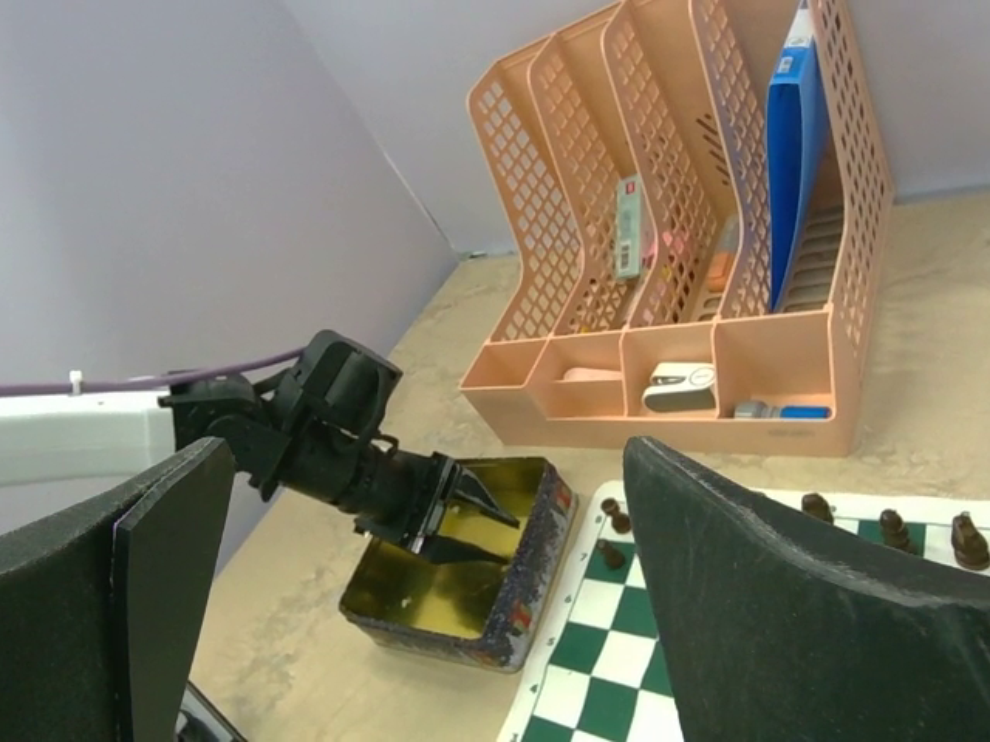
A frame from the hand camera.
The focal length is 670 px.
- sideways offset the board at (596, 688) vs gripper
- Probably 11.5 centimetres to the right.
